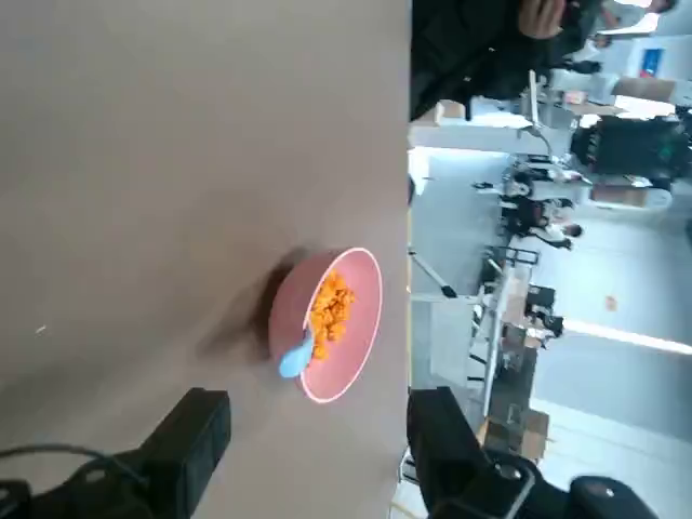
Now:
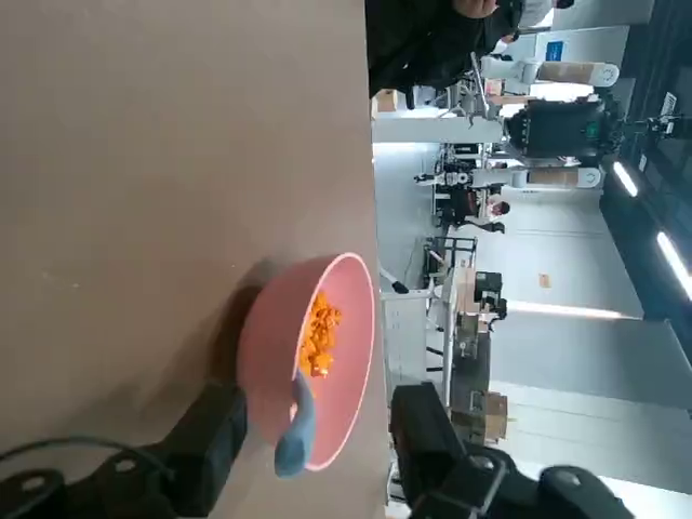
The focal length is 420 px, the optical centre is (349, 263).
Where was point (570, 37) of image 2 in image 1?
[670, 44]
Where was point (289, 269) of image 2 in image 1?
[313, 257]
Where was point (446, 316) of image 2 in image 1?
[491, 325]
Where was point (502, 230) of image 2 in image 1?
[568, 247]
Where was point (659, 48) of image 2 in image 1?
out of view
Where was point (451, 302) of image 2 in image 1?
[498, 311]
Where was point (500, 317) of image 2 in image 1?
[554, 335]
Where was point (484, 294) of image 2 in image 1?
[535, 308]
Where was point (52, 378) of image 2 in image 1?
[156, 303]
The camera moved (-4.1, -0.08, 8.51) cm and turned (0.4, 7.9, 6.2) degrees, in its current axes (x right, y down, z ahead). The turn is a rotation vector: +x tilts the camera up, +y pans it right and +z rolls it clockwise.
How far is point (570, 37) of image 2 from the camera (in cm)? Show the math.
Same point in image 1: (670, 44)
Lens distortion: small
Corrected for the turn = (670, 44) rotated by (-0.4, -7.9, -6.2) degrees = (563, 38)
Shift in x = 563 - 570 = -7 px, too small to triangulate
Depth ≈ 661.6 cm
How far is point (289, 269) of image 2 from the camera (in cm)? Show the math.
Same point in image 1: (313, 257)
Lens distortion: small
Corrected for the turn = (313, 257) rotated by (-0.4, -7.9, -6.2) degrees = (253, 267)
Shift in x = 253 - 289 = -36 px
Pixels from centre = 253 - 349 = -96 px
Depth = (focal length · move right - pixels from centre · move ahead) / shift = (420 · (-4.1) - (-96) · 8.51) / (-36) = (-1722 - (-816.96)) / (-36) = -905.04 / (-36) = 25.1 cm
